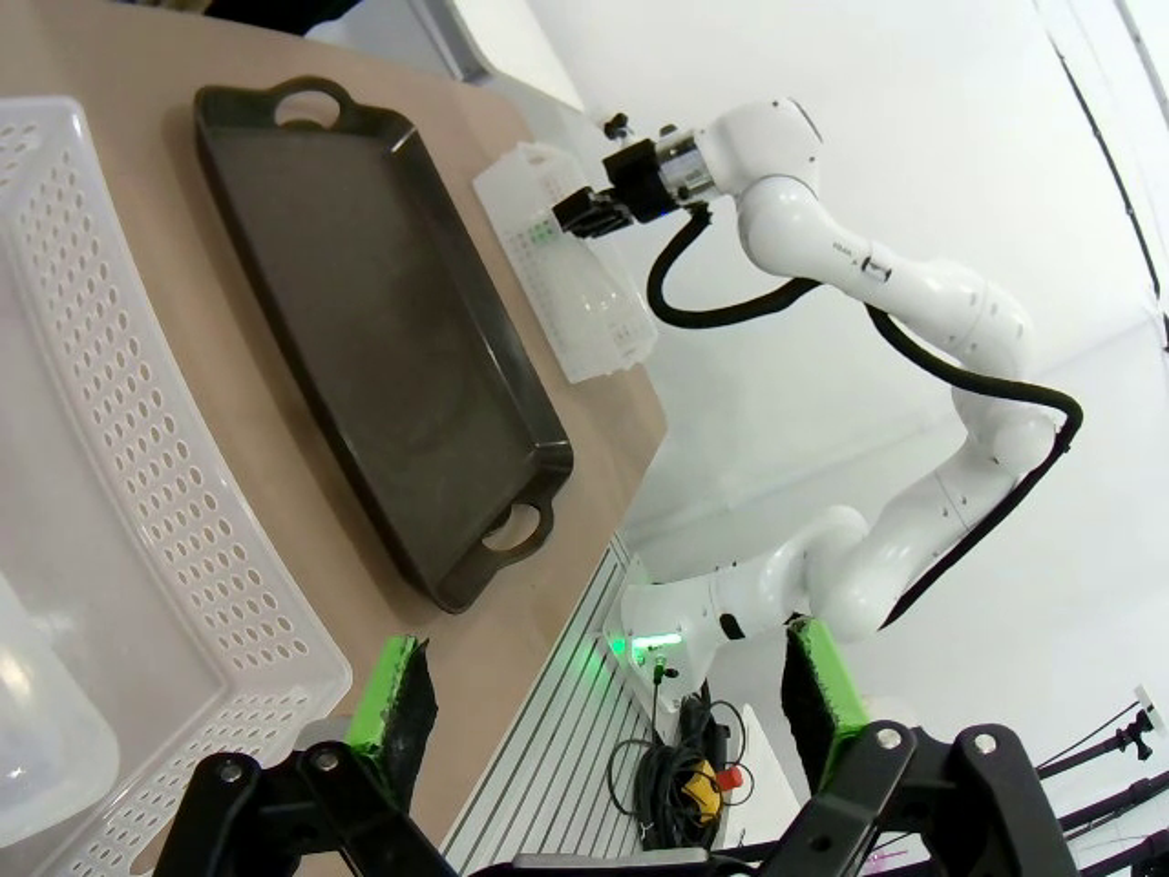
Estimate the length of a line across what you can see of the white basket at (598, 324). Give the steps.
Real span: about 27.8 cm
Edges: (513, 151), (619, 370)
Apparent span = sqrt((619 - 513)^2 + (370 - 151)^2) = 243 px
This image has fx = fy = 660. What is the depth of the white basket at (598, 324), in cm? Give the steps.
Depth = focal length * real span / apparent span = 660 * 27.8 / 243 = 75.5 cm
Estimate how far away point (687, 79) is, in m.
1.395
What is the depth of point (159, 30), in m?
0.333
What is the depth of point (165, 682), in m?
0.250
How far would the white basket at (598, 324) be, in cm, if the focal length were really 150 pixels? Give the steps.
Depth = focal length * real span / apparent span = 150 * 27.8 / 243 = 17.2 cm
